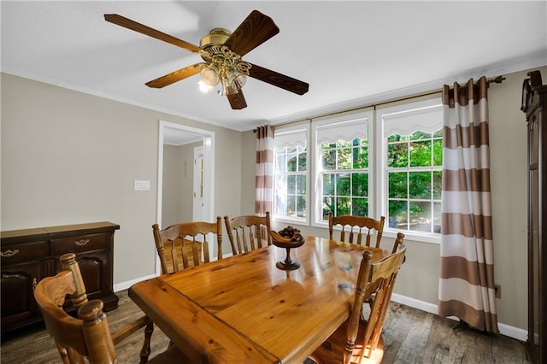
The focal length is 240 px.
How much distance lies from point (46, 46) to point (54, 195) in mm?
1451

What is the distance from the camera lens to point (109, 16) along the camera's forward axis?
1109 mm

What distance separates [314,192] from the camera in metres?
3.47

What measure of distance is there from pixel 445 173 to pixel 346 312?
2.00 metres

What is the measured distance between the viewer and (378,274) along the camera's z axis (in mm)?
911

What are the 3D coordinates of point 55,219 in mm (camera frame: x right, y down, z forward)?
(-2288, 391, 2488)

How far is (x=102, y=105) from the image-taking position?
2811 mm

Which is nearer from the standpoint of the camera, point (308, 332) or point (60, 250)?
point (308, 332)

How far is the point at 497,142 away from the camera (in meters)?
2.16

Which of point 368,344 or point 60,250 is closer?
point 368,344

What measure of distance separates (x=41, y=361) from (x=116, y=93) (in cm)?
261

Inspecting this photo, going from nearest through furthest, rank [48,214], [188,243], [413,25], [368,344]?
[368,344], [413,25], [48,214], [188,243]

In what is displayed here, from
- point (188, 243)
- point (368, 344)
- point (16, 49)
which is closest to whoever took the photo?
point (368, 344)

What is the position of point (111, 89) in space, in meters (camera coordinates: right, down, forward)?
(-1.84, -1.05, 2.69)

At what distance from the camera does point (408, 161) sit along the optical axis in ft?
9.02

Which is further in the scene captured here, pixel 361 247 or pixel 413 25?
pixel 361 247

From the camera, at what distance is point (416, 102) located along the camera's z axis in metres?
2.61

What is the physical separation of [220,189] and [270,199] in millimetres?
912

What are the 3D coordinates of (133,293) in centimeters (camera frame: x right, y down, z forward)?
(-66, 53, 112)

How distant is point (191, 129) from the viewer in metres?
3.67

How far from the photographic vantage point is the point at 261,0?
1403 millimetres

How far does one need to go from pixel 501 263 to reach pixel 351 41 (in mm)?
2342

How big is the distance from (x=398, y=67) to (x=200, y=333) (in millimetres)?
2504
